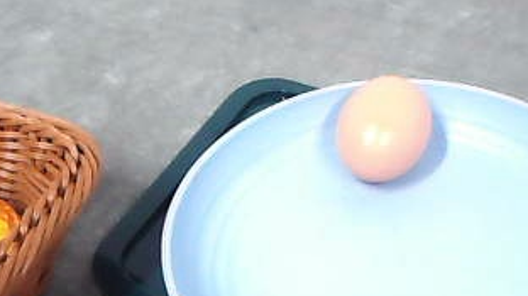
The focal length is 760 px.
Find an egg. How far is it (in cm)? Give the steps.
Location: (383, 129)
Edges: (383, 76), (383, 181)
Apparent span = 181 − 76 = 105 px
Real span ≈ 5.0 cm
Depth = focal length × real span ÷ apparent span = 760 × 5.0 ÷ 105 = 36.2 cm
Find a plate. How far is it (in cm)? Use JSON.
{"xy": [457, 295], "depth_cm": 32.2}
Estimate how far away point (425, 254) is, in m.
0.337
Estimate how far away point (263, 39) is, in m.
0.463
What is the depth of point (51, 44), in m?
0.468
